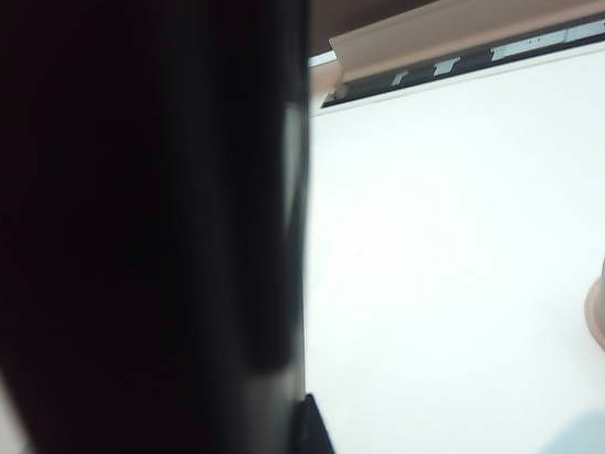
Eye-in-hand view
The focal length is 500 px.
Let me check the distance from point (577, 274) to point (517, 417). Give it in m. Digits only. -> 0.106
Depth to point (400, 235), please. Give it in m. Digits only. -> 0.454
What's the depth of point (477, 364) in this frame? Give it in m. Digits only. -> 0.329
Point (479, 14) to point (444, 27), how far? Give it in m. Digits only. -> 0.048
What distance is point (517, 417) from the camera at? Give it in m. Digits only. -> 0.293
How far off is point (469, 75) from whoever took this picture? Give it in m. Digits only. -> 0.573
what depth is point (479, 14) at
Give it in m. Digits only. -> 0.605
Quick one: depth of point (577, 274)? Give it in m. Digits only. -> 0.332
